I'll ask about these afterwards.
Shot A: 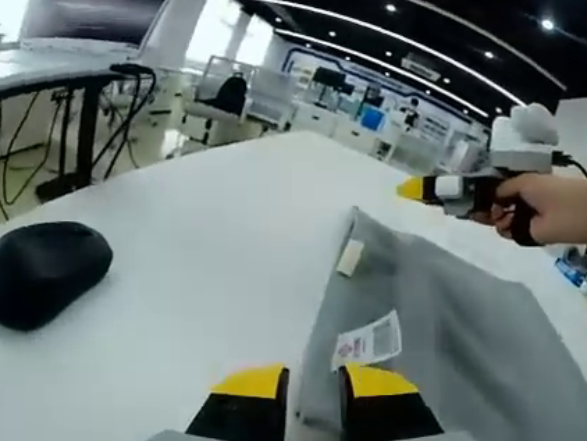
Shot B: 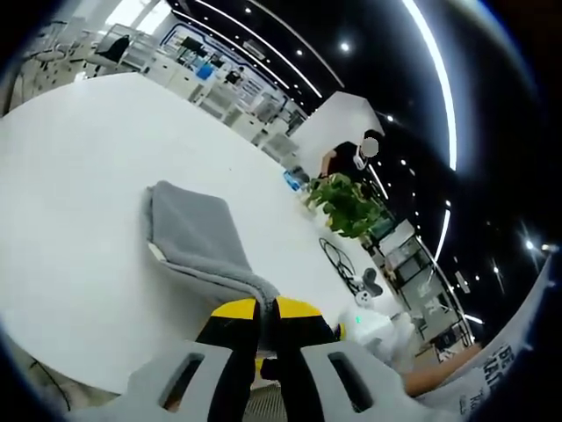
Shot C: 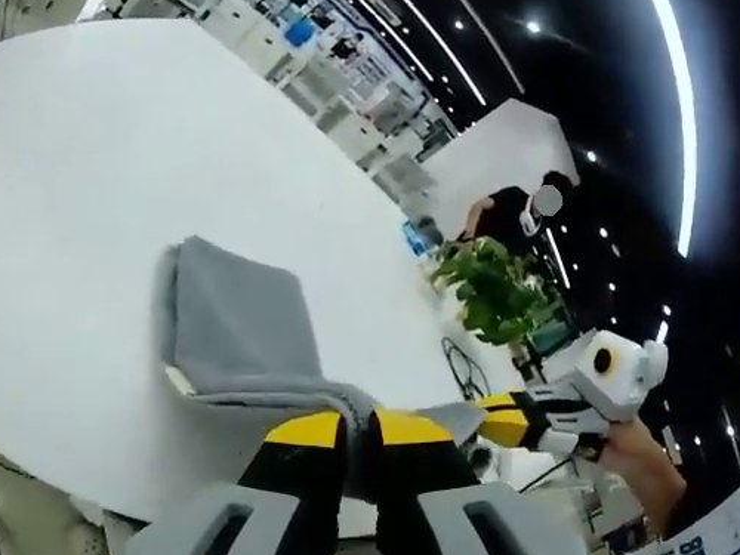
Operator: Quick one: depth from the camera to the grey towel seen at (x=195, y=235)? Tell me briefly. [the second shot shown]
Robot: 28.5 centimetres from the camera.
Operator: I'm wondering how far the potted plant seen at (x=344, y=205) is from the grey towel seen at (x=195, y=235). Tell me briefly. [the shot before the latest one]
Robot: Roughly 68.2 centimetres.
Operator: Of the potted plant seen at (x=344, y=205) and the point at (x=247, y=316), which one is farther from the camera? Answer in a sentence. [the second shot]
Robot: The more distant is the potted plant seen at (x=344, y=205).
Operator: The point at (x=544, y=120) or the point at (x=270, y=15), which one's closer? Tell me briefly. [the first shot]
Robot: the point at (x=544, y=120)
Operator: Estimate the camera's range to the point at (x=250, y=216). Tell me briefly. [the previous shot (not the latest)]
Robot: 49.1 centimetres, roughly.
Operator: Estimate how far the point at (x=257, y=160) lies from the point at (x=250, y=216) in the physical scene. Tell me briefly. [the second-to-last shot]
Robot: 54.5 centimetres or so.
